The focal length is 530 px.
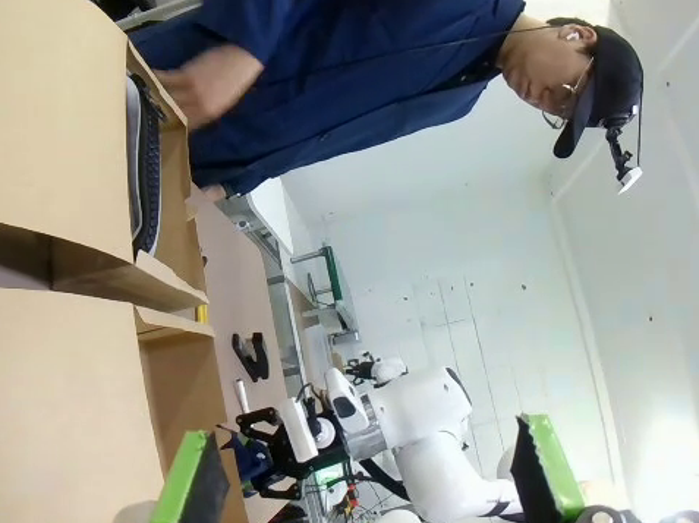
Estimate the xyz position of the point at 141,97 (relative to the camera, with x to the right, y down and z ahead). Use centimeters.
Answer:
(-19.7, -15.7, 46.3)

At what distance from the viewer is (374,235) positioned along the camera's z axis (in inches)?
150.03

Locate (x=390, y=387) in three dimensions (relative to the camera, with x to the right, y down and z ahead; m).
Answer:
(0.055, 0.170, 0.703)

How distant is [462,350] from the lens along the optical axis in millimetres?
3509

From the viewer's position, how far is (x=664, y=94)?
2.13m

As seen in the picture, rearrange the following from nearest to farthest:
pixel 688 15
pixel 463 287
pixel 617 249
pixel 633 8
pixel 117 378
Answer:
pixel 117 378
pixel 688 15
pixel 633 8
pixel 617 249
pixel 463 287

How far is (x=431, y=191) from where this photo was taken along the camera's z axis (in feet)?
12.46

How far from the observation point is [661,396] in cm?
243.1

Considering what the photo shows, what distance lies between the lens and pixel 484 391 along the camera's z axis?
3409 millimetres

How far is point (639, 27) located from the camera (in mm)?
2195

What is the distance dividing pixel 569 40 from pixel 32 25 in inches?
29.21

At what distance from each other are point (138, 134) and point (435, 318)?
10.757 feet

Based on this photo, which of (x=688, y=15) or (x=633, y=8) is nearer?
(x=688, y=15)

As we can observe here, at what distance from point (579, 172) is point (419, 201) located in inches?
46.28

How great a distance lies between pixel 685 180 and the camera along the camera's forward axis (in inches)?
82.19

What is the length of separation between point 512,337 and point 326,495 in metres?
1.89

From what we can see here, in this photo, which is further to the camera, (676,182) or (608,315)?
(608,315)

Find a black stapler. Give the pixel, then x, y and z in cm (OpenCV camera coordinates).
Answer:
[257,359], at (-17.7, 18.6, 99.2)
